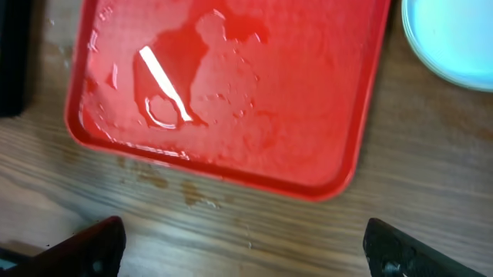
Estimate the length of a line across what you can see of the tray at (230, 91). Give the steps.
Real size ≈ 40.8 cm
Edge pixels: (74, 51), (368, 103)
Apparent size = sqrt((368 - 74)^2 + (103 - 51)^2) = 299 px
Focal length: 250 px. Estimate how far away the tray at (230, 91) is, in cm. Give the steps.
Distance = focal length * real size / apparent size = 250 * 40.8 / 299 = 34.1 cm
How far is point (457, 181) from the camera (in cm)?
27.3
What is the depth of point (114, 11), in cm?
36.4
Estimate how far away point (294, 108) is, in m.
0.309
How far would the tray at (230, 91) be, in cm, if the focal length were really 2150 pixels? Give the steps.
Distance = focal length * real size / apparent size = 2150 * 40.8 / 299 = 293.4 cm
